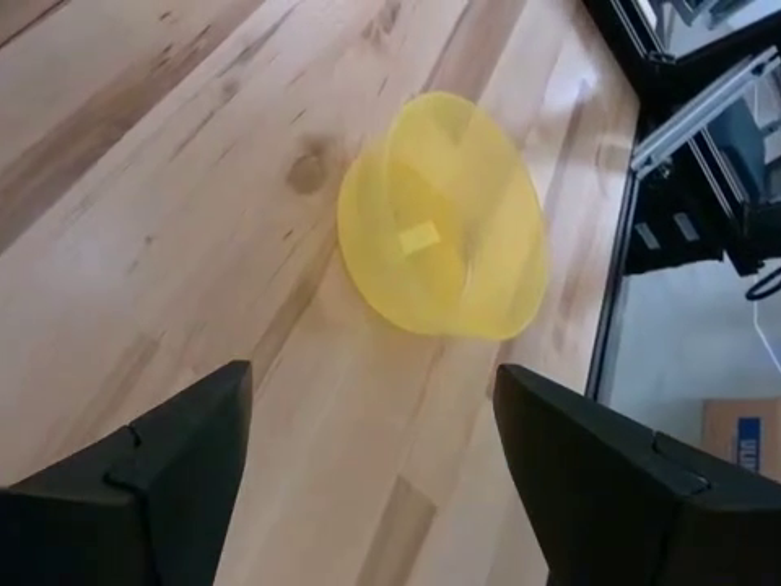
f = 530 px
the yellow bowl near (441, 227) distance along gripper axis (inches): 8
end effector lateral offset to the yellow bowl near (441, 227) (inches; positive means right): +2
